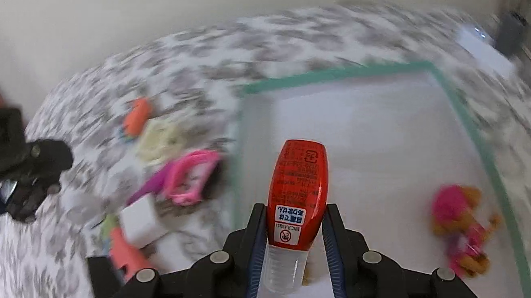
Jaw opening for the small red-labelled bottle?
Answer:
2.5 cm
What's the depth to the small red-labelled bottle?
Answer:
11.1 cm
